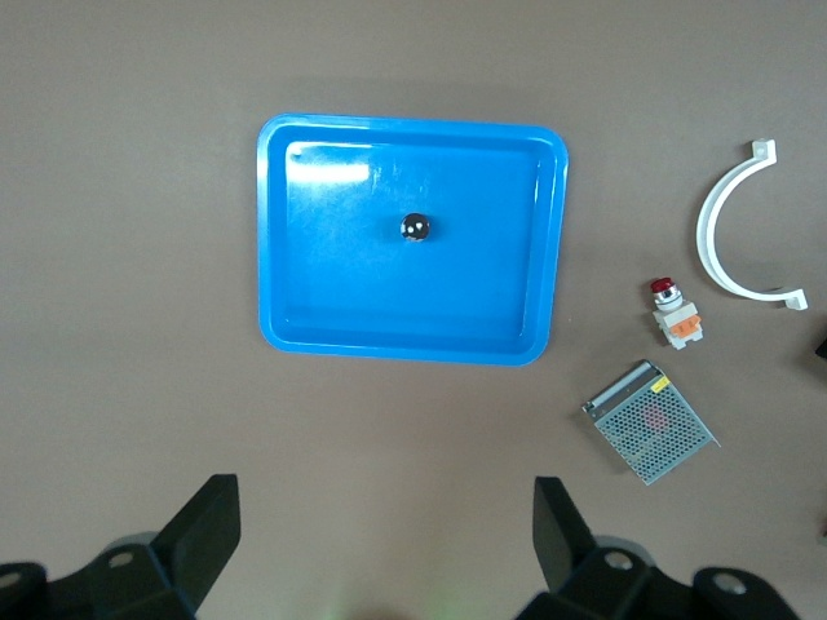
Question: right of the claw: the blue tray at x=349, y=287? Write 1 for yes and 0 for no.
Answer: 0

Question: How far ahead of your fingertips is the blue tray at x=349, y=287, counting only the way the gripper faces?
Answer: 43.8 centimeters

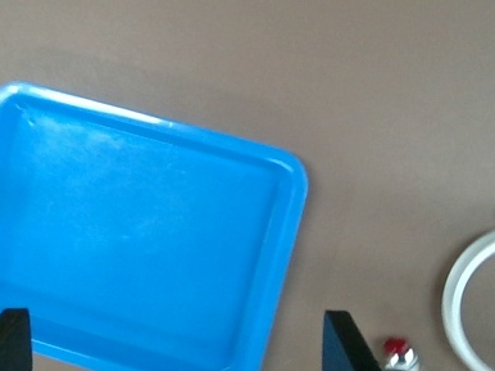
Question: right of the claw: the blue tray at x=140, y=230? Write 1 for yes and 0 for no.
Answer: 0

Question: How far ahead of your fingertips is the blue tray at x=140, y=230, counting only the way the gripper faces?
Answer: 35.6 centimeters

